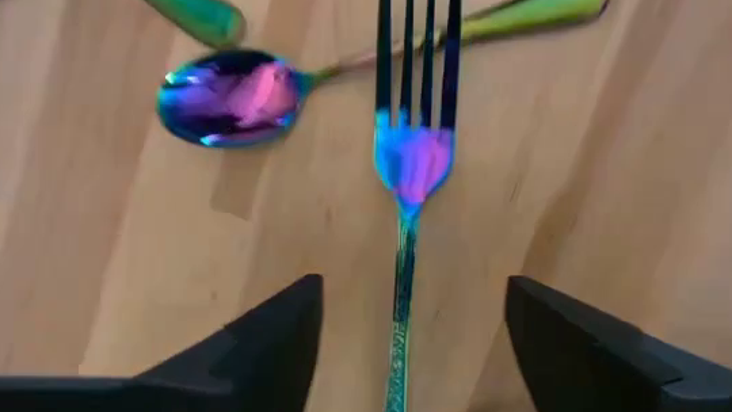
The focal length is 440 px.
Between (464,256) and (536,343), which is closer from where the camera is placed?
(536,343)

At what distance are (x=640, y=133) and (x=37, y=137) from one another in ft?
0.669

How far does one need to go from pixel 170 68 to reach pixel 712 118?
17.2 centimetres

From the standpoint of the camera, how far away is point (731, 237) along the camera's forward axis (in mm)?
128

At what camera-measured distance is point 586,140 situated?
13.3cm

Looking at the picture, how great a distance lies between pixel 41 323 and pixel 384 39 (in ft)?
0.526

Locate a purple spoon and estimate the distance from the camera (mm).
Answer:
(228, 98), 135 mm

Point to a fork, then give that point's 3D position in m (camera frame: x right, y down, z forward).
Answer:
(404, 166), at (0.012, -0.012, 0.137)

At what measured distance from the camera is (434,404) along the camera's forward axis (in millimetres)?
141

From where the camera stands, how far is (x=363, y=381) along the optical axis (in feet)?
0.472

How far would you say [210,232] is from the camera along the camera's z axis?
151mm

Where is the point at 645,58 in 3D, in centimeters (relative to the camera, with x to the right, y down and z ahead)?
(8.3, -4.4, 13.1)

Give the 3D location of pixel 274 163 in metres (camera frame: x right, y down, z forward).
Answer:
(-0.031, -0.014, 0.147)

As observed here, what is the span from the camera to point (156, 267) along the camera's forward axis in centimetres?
15.3

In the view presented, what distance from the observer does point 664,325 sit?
13.1 cm

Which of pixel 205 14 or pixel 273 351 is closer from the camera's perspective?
pixel 273 351

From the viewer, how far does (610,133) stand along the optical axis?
0.435 feet

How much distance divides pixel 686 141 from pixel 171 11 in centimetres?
16.8
